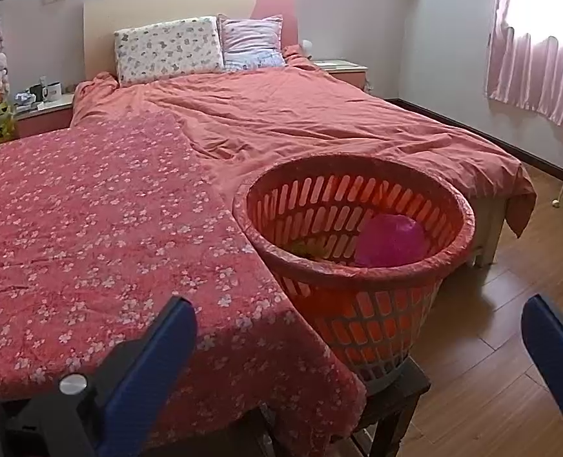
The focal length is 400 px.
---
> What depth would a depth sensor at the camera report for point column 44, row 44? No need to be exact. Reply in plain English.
2.0 m.
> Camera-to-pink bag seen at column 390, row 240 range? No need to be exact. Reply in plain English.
The depth is 0.5 m.
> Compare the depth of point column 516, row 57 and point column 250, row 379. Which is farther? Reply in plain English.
point column 516, row 57
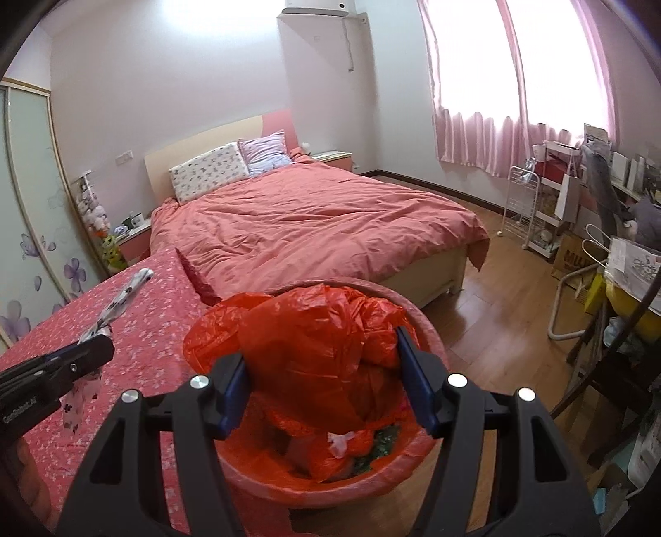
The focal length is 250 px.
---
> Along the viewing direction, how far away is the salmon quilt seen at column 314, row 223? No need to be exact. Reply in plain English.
Its depth is about 1.1 m.
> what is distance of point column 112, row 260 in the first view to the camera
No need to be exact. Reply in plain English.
It's 0.3 m away.
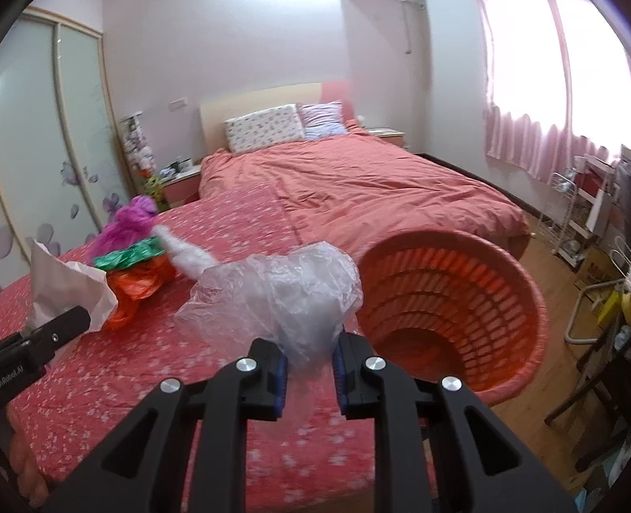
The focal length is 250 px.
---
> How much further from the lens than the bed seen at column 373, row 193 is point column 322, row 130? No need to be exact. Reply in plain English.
1.0 m.
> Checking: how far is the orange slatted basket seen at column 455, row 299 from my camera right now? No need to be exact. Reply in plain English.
That's 0.4 m.
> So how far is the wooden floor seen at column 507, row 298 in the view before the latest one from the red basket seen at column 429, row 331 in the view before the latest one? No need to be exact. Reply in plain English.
Somewhere around 1.3 m.
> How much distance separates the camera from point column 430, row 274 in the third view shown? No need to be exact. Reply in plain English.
0.4 m or so.
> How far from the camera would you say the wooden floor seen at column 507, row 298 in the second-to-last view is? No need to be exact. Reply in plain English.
Roughly 1.1 m.
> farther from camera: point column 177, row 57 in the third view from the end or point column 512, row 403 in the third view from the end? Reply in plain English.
Point column 177, row 57 in the third view from the end is more distant.
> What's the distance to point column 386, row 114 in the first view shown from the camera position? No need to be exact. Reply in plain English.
Approximately 1.6 m.
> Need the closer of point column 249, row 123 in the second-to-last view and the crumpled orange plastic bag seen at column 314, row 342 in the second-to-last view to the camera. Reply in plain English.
Should be the crumpled orange plastic bag seen at column 314, row 342 in the second-to-last view.
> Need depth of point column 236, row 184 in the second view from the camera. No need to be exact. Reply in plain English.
That's 1.9 m.
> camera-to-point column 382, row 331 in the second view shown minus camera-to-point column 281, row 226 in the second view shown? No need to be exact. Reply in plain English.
That's about -1.0 m.
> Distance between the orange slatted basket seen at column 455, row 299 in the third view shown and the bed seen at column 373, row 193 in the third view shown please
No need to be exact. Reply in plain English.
Roughly 0.8 m.
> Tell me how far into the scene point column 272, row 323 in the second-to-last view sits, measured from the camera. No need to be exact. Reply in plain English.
Somewhere near 0.1 m.
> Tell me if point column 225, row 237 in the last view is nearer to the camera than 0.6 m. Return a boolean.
true
